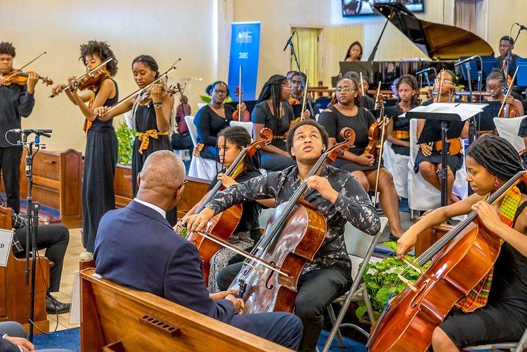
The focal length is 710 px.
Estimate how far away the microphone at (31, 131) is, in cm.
407.0
